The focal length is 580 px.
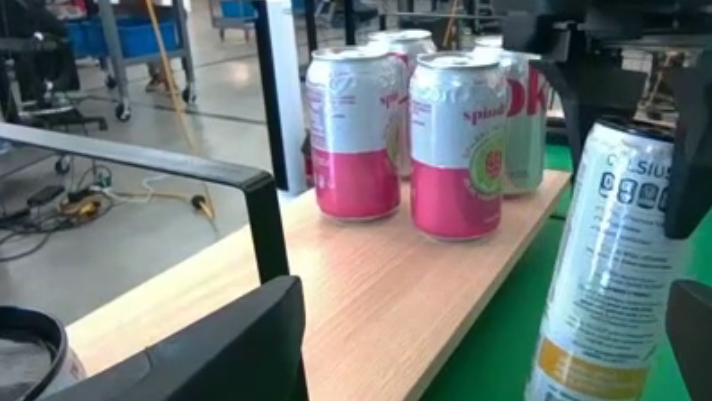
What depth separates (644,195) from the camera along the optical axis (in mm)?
220

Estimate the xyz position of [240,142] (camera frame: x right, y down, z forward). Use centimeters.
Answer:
(-56.3, -28.6, 299.5)

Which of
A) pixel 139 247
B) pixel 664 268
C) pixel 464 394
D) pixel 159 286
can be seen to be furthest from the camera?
pixel 139 247

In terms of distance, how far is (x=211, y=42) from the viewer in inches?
183.61

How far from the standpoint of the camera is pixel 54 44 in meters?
3.30

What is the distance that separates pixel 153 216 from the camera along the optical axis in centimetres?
246.0

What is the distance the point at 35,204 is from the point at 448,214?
261.2cm

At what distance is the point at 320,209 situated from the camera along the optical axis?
18.69 inches

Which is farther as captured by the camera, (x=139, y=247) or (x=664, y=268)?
(x=139, y=247)

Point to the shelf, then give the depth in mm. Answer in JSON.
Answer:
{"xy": [396, 304], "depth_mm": 343}

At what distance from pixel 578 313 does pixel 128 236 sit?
2254mm

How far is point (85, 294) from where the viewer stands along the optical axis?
192.4 cm

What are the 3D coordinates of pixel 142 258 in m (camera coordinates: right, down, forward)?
(-0.723, 0.198, 2.116)

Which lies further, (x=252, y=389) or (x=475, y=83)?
(x=475, y=83)

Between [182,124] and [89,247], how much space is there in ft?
4.11

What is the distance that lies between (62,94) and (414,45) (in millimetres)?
3622

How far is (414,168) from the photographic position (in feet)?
1.31

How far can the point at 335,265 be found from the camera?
0.39 meters
